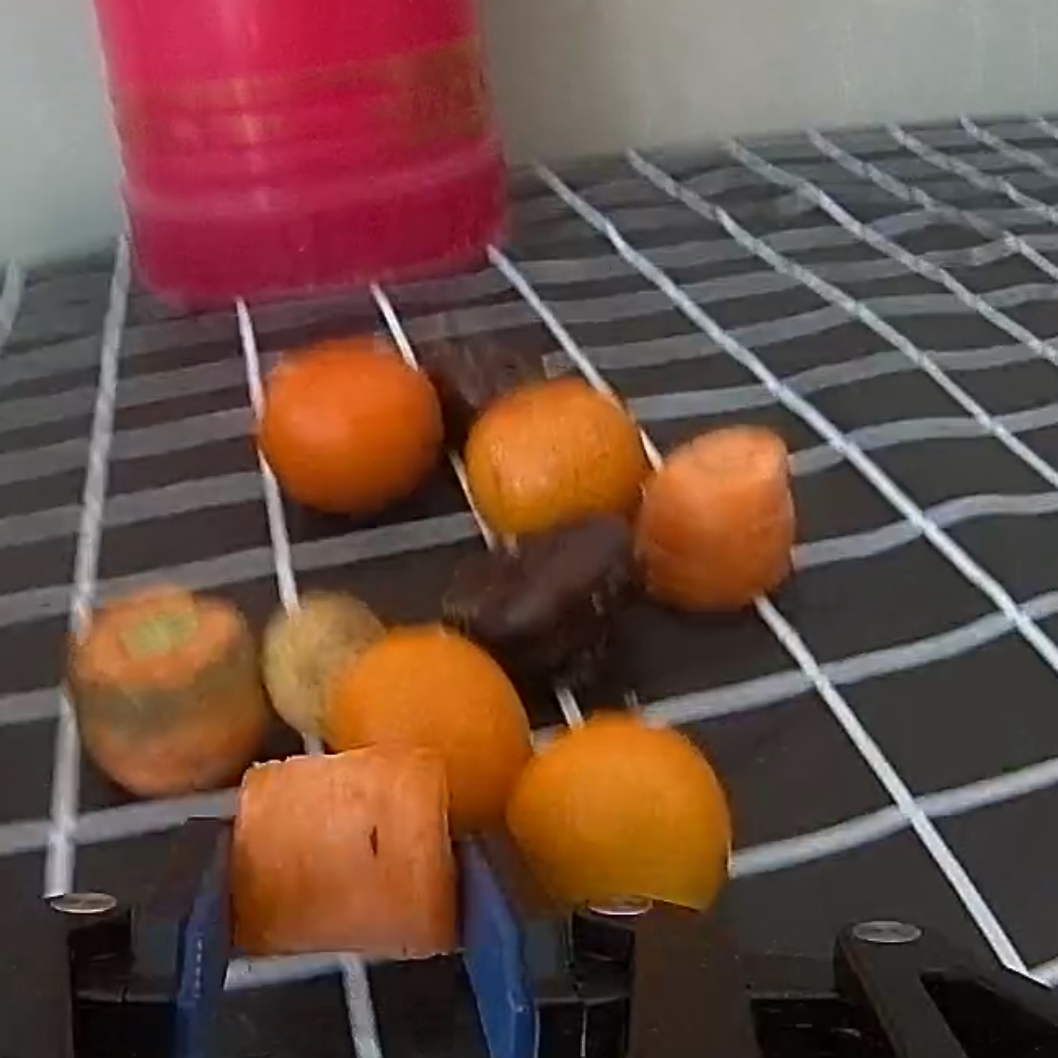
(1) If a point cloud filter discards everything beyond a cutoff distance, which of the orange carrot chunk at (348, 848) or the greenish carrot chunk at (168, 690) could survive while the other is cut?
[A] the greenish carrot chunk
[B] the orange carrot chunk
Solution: [B] the orange carrot chunk
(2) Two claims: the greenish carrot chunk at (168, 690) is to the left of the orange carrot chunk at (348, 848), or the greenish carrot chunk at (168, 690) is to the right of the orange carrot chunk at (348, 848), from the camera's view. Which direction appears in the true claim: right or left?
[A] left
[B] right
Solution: [A] left
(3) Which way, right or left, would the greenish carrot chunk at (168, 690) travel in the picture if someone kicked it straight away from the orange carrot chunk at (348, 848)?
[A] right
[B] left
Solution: [B] left
